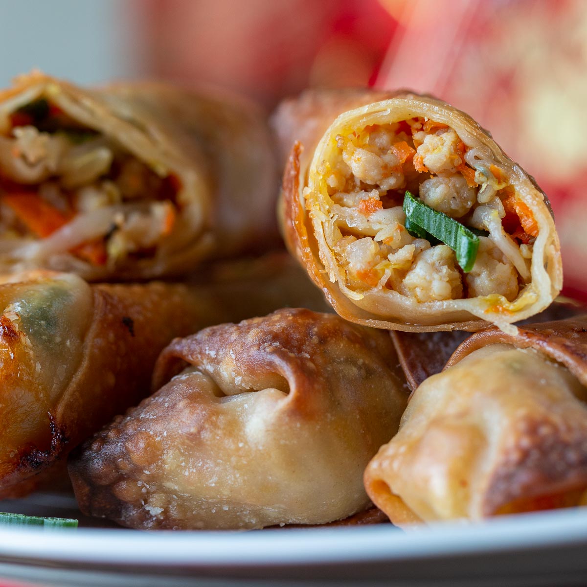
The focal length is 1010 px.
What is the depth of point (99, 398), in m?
0.17
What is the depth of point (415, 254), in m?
0.15
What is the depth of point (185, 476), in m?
0.15
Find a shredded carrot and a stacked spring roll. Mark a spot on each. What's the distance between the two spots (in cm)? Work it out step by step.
Shredded carrot: pixel (518, 217), depth: about 14.6 cm
Stacked spring roll: pixel (247, 428), depth: about 14.9 cm
Difference in the image plane: about 5.0 cm
Depth difference = 14.9 - 14.6 = 0.3 cm
Distance = sqrt(difference in the image plane^2 + depth difference^2) = sqrt(5.0^2 + 0.3^2) = 5.0 cm
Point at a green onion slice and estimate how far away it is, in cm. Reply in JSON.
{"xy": [443, 230], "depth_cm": 14.7}
